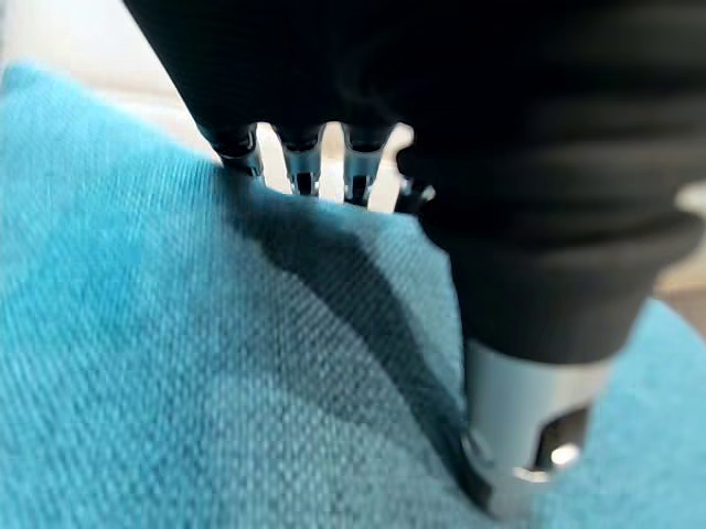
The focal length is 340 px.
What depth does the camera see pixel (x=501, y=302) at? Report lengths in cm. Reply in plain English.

The depth of pixel (x=501, y=302) is 5.8 cm.

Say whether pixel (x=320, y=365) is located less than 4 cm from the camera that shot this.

no

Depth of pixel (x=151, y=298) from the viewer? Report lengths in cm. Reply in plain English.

Relative to the camera, pixel (x=151, y=298) sits at a depth of 10.0 cm.

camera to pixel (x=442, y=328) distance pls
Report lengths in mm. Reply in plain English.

The estimated depth of pixel (x=442, y=328) from the camera is 110 mm.

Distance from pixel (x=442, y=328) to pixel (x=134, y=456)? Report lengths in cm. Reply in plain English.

A straight line from pixel (x=134, y=456) to pixel (x=442, y=328) would be 8.7 cm long.

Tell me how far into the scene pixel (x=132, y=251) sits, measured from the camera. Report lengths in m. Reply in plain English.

Relative to the camera, pixel (x=132, y=251) sits at a depth of 0.109 m.

